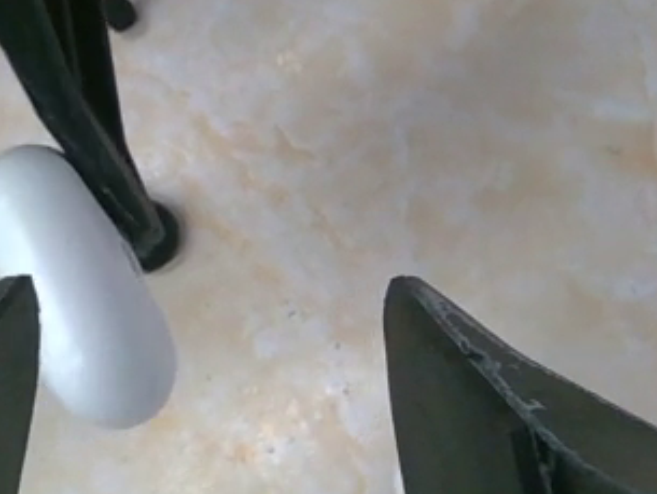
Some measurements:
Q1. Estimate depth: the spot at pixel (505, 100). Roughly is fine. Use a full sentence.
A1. The range from the camera to the spot at pixel (505, 100) is 18 in.

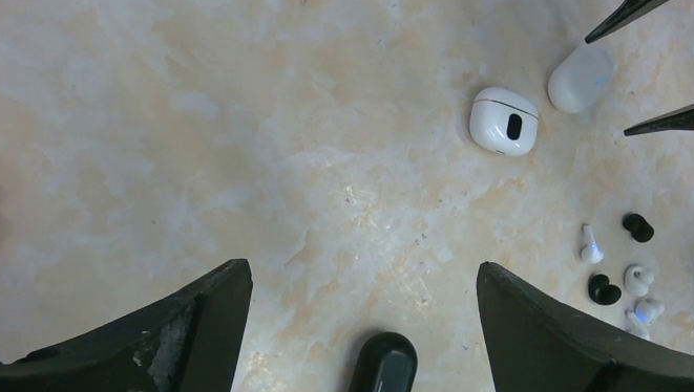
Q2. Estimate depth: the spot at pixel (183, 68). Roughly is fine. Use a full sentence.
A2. The range from the camera to the spot at pixel (183, 68) is 10 in.

